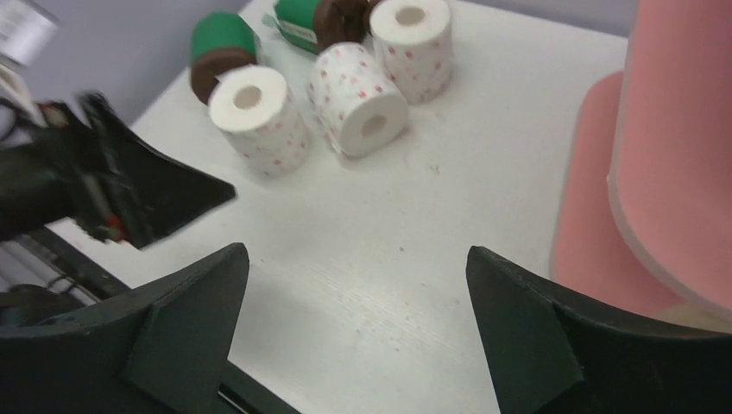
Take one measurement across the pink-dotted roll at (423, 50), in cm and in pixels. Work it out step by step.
Real size: about 10.9 cm
Edge pixels: (375, 53), (452, 49)
Size in pixels = sqrt((452 - 375)^2 + (53 - 49)^2) = 77 px
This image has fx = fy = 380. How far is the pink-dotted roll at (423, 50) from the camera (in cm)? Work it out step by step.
Depth = focal length * real size / size in pixels = 380 * 10.9 / 77 = 53.8 cm
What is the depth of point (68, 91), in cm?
59.3
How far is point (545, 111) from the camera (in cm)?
54.5
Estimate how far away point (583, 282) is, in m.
0.404
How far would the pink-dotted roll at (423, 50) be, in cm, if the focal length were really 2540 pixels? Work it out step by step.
Depth = focal length * real size / size in pixels = 2540 * 10.9 / 77 = 359.6 cm
